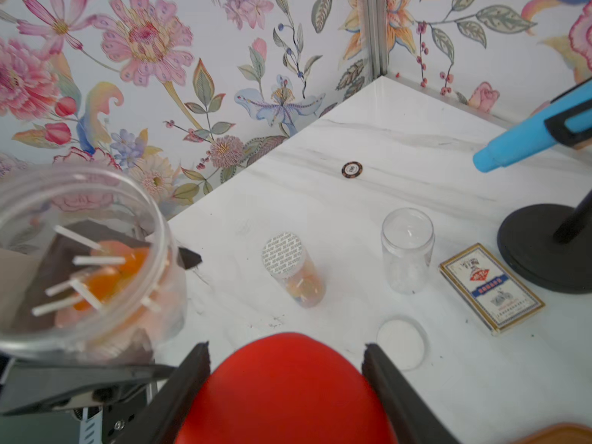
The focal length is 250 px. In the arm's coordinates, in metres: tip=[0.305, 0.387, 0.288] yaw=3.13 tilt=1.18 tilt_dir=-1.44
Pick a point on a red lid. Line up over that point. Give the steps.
Red lid: at (285, 394)
Where the gripper would land: (288, 363)
Gap right in the image ≈ 0.004 m
Gap up in the image ≈ -0.011 m
Image right, in the arm's axes = (cos(yaw), sin(yaw)) = (cos(3.13), sin(3.13)) = (-1.000, 0.012)
Image up, in the arm's axes = (-sin(yaw), cos(yaw)) = (-0.012, -1.000)
Move = gap right * image right + gap up * image up = 0.004 * (-1.000, 0.012) + (-0.011) * (-0.012, -1.000) = (-0.004, 0.011) m
Goal = tip + move = (0.305, 0.387) + (-0.004, 0.011) = (0.301, 0.398) m
Length of the move = sqrt((-0.004)^2 + 0.011^2) = 0.012 m
Lined up before moving (within 0.02 m)? 0.012 < 0.02, so yes
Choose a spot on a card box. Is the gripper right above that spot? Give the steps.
Card box: at (489, 288)
Where the gripper would land: (288, 363)
Gap right in the image ≈ 0.173 m
Gap up in the image ≈ 0.115 m
Image right, in the arm's axes = (cos(yaw), sin(yaw)) = (cos(3.13), sin(3.13)) = (-1.000, 0.012)
Image up, in the arm's axes = (-sin(yaw), cos(yaw)) = (-0.012, -1.000)
Move = gap right * image right + gap up * image up = 0.173 * (-1.000, 0.012) + 0.115 * (-0.012, -1.000) = (-0.174, -0.113) m
Goal = tip + move = (0.305, 0.387) + (-0.174, -0.113) = (0.131, 0.274) m
Length of the move = sqrt((-0.174)^2 + (-0.113)^2) = 0.207 m
Lined up (within 0.02 m)? 0.207 >= 0.02, so no
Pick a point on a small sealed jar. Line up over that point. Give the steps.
Small sealed jar: at (294, 272)
Where the gripper would land: (288, 363)
Gap right in the image ≈ -0.045 m (measured parallel to the ground, though from here the point appears right of the landing spot)
Gap up in the image ≈ 0.125 m
Image right, in the arm's axes = (cos(yaw), sin(yaw)) = (cos(3.13), sin(3.13)) = (-1.000, 0.012)
Image up, in the arm's axes = (-sin(yaw), cos(yaw)) = (-0.012, -1.000)
Move = gap right * image right + gap up * image up = -0.045 * (-1.000, 0.012) + 0.125 * (-0.012, -1.000) = (0.043, -0.126) m
Goal = tip + move = (0.305, 0.387) + (0.043, -0.126) = (0.348, 0.261) m
Length of the move = sqrt(0.043^2 + (-0.126)^2) = 0.133 m
Lined up before moving (within 0.02 m)? 0.133 >= 0.02, so no
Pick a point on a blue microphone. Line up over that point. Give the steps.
Blue microphone: at (526, 143)
Where the gripper would land: (288, 363)
Gap right in the image ≈ 0.198 m
Gap up in the image ≈ 0.180 m
Image right, in the arm's axes = (cos(yaw), sin(yaw)) = (cos(3.13), sin(3.13)) = (-1.000, 0.012)
Image up, in the arm's axes = (-sin(yaw), cos(yaw)) = (-0.012, -1.000)
Move = gap right * image right + gap up * image up = 0.198 * (-1.000, 0.012) + 0.180 * (-0.012, -1.000) = (-0.200, -0.178) m
Goal = tip + move = (0.305, 0.387) + (-0.200, -0.178) = (0.105, 0.209) m
Length of the move = sqrt((-0.200)^2 + (-0.178)^2) = 0.268 m
Lined up before moving (within 0.02 m)? 0.268 >= 0.02, so no
